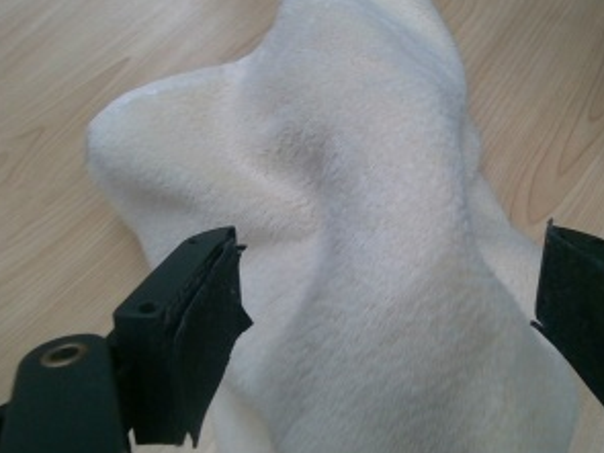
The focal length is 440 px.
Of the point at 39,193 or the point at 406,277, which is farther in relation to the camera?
the point at 39,193

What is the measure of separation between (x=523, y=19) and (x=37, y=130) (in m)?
0.334

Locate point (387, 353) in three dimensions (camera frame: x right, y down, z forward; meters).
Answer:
(0.029, 0.043, 0.148)

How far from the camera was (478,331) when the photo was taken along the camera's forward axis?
0.147m

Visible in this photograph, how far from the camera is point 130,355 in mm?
68

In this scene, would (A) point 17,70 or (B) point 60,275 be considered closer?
(B) point 60,275

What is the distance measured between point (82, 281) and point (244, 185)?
109 mm

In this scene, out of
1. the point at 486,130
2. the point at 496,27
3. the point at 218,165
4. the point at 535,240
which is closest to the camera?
the point at 218,165

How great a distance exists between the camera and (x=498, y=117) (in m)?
0.270

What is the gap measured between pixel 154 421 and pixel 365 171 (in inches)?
4.85

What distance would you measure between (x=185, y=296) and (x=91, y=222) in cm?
20.6

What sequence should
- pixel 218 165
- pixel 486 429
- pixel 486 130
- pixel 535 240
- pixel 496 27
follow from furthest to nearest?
pixel 496 27
pixel 486 130
pixel 535 240
pixel 218 165
pixel 486 429

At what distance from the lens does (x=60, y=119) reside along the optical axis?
0.290 metres

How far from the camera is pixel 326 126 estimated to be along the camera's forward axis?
185mm

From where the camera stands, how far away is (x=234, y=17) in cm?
32.1

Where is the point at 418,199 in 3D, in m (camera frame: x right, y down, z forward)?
(0.043, -0.010, 0.160)

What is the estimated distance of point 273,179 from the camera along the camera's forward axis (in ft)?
0.646

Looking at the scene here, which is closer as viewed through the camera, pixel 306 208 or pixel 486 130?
pixel 306 208

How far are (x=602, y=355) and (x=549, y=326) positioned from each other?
1.8 centimetres

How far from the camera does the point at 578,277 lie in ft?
0.265

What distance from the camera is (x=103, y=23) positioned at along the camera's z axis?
326mm

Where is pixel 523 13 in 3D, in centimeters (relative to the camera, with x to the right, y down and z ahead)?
(16.1, -15.5, 30.8)

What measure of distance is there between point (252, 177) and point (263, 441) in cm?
11.6
